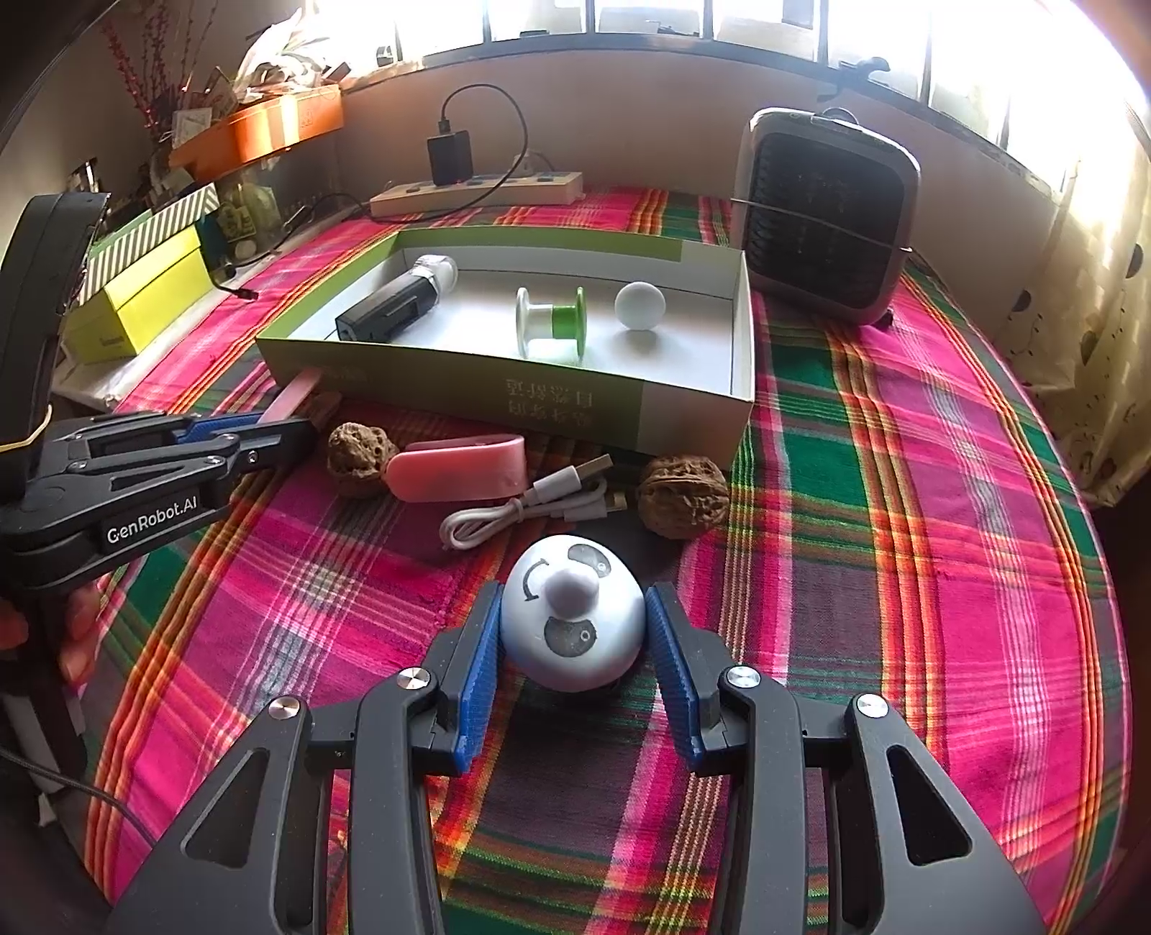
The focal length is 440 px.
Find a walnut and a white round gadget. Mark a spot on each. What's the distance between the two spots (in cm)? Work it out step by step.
Walnut: at (681, 491), depth: about 13.1 cm
White round gadget: at (573, 615), depth: about 10.2 cm
Difference in the image plane: about 4.3 cm
Depth difference = 13.1 - 10.2 = 2.9 cm
Total distance = sqrt(difference in the image plane^2 + depth difference^2) = sqrt(4.3^2 + 2.9^2) = 5.2 cm
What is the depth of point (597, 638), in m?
0.102
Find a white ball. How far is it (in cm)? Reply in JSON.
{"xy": [641, 303], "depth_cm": 20.8}
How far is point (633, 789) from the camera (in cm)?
9.5
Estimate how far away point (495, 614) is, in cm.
10.5
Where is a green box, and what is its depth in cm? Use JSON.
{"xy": [653, 403], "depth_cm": 14.7}
